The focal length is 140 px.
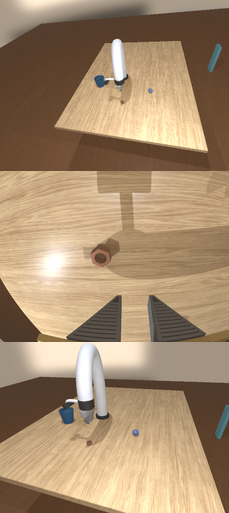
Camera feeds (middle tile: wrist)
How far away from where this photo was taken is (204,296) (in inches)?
9.35

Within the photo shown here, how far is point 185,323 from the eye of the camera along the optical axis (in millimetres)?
72

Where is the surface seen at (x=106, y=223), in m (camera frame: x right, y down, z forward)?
(-0.010, -0.043, 0.173)

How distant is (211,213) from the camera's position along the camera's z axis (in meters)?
0.151

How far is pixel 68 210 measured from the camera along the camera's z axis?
0.166 meters

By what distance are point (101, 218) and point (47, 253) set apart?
0.106 metres

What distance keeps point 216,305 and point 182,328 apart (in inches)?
11.37

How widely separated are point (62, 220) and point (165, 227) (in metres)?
0.140

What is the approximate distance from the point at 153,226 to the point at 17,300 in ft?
1.200

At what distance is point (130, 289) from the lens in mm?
231

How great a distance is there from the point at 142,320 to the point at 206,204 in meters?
0.266

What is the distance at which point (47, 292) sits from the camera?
0.828ft

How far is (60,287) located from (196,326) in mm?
369

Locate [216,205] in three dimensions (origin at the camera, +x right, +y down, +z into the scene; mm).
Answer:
(142, -72, 144)

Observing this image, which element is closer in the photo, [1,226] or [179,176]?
[179,176]

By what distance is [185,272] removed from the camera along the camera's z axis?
20.7 cm

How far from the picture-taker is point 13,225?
180mm

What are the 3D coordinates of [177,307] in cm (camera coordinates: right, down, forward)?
(13.2, 10.9, 25.4)

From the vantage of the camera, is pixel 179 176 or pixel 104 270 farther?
pixel 104 270

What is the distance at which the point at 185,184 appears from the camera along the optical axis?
5.39 inches
